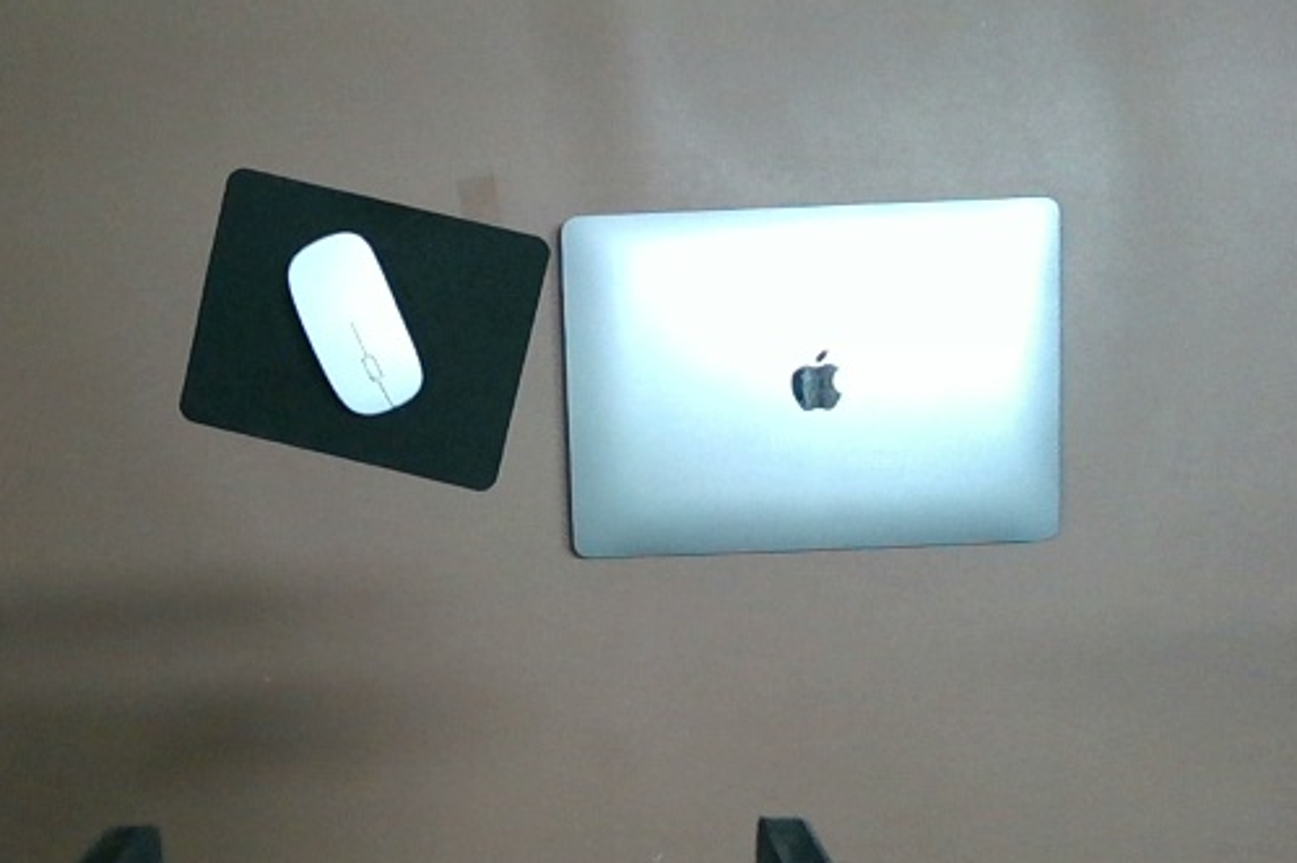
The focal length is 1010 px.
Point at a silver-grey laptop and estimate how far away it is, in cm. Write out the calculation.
Location: (827, 375)
Edges: (566, 388), (1060, 368)
Apparent size = √((1060 − 566)² + (388 − 368)²) = 494 px
Real size ≈ 30.3 cm
Distance = focal length × real size / apparent size = 1010 × 30.3 / 494 = 61.9 cm
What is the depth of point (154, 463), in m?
0.643
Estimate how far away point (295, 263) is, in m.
0.612
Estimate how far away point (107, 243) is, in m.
0.632
